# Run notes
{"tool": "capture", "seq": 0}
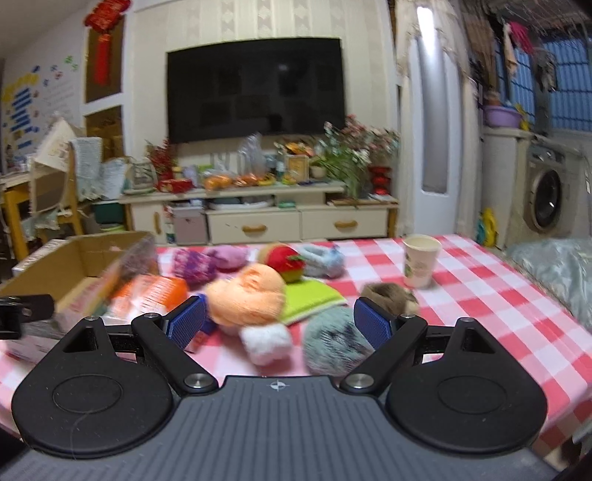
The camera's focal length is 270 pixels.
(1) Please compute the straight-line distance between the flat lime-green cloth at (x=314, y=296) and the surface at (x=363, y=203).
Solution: Around 1.21 m.
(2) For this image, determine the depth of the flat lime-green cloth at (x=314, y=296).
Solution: Around 0.38 m.
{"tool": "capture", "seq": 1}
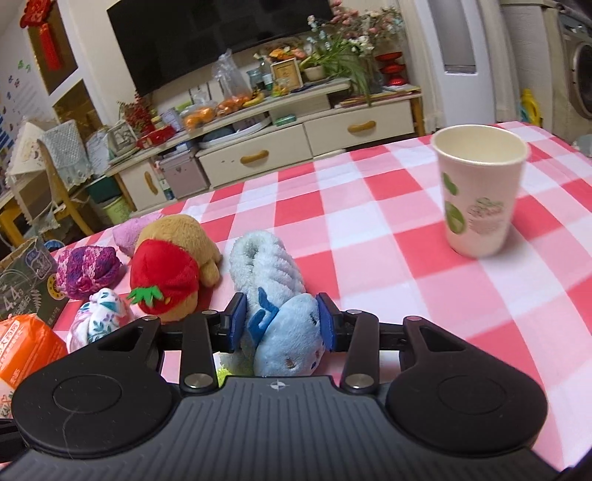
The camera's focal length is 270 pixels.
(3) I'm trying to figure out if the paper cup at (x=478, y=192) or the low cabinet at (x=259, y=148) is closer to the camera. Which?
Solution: The paper cup.
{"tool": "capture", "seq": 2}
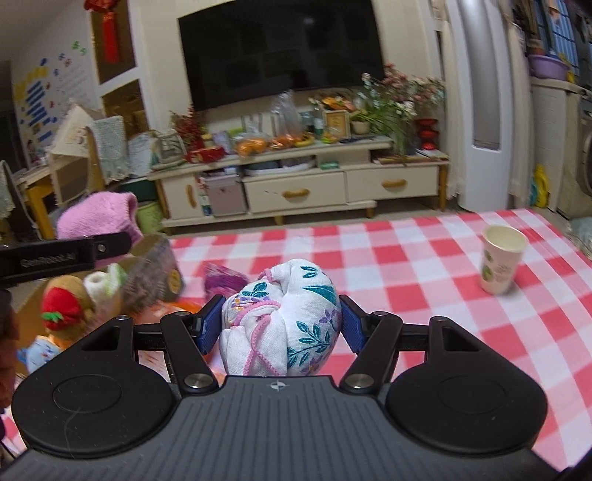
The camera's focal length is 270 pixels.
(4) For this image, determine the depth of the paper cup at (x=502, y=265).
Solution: Around 0.26 m.
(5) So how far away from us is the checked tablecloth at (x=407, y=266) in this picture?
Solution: Around 0.39 m.
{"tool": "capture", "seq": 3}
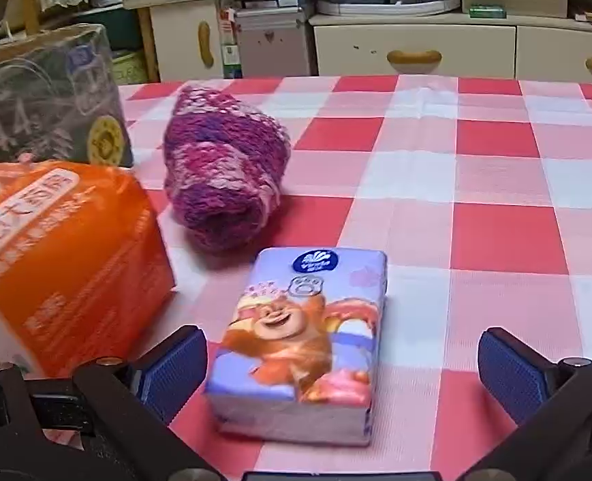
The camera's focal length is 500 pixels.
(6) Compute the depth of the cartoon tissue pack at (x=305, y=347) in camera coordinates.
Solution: Around 0.14 m.
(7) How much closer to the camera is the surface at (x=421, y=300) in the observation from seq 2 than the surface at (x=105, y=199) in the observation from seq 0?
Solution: 1.30 m.
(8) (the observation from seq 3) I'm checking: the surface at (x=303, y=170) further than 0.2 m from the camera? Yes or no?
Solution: Yes.
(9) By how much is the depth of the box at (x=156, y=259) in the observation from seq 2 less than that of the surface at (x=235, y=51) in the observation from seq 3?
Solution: 1.01 m.
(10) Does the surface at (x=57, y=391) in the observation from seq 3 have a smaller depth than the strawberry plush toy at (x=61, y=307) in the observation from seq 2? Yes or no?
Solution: Yes.
